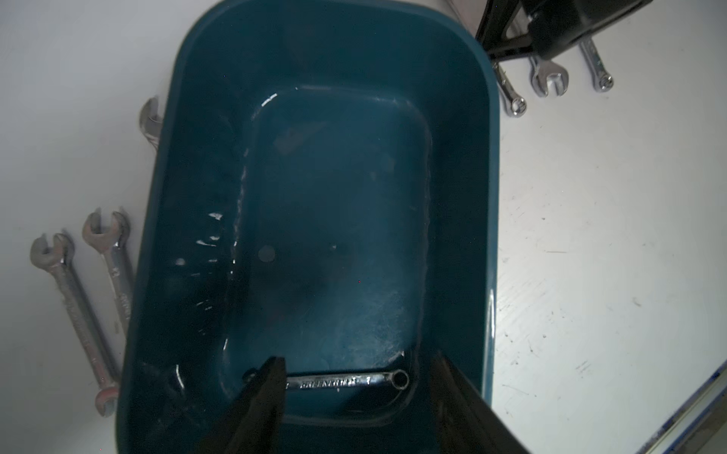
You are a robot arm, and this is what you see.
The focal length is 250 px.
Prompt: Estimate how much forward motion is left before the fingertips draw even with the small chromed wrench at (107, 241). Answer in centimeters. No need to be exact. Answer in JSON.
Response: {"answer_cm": 9}

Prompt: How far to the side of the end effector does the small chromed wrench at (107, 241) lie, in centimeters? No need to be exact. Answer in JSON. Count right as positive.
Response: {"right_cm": -18}

